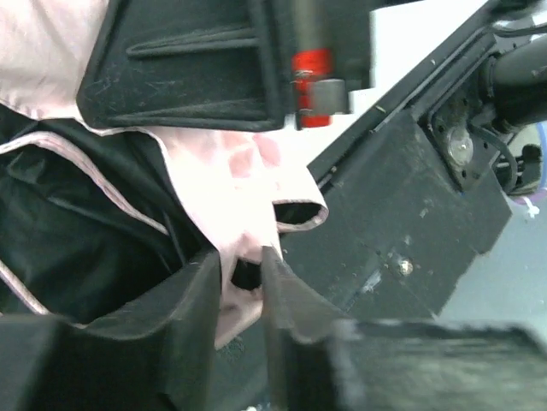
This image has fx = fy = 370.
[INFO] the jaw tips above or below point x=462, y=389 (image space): above
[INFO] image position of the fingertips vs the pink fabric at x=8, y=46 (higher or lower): lower
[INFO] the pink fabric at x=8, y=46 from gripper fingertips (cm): 11.3
